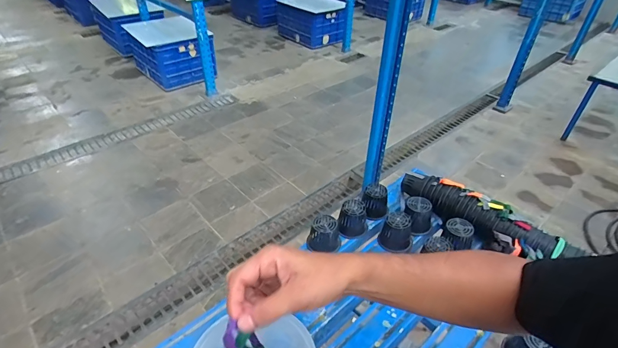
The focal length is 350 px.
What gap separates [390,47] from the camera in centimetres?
159.3

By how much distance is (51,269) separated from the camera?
5.325 feet

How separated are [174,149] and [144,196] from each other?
48.7 centimetres

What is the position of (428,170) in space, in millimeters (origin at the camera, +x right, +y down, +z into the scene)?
(832, -27, 2449)

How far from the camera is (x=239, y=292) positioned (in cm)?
35.0

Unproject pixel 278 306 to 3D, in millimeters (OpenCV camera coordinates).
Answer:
(-29, 126, 334)

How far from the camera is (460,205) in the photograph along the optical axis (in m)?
0.824

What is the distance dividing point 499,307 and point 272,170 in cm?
201.1

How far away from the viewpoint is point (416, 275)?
14.97 inches

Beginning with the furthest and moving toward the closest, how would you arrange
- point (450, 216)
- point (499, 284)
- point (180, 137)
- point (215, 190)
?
point (180, 137)
point (215, 190)
point (450, 216)
point (499, 284)

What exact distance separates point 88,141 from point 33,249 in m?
0.929

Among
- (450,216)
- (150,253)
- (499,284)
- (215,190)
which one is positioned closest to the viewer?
(499,284)

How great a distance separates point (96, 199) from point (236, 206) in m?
0.846

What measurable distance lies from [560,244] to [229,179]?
6.020 feet

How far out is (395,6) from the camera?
1.547 metres

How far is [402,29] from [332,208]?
1054 millimetres

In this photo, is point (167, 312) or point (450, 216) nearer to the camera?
point (450, 216)

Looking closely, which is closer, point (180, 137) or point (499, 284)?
point (499, 284)

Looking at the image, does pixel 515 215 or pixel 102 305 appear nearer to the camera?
pixel 102 305

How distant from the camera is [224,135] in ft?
8.723

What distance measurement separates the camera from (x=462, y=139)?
2675 mm

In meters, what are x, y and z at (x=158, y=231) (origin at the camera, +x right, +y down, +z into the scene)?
(-0.824, 0.312, 1.920)

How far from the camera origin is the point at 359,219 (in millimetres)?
810
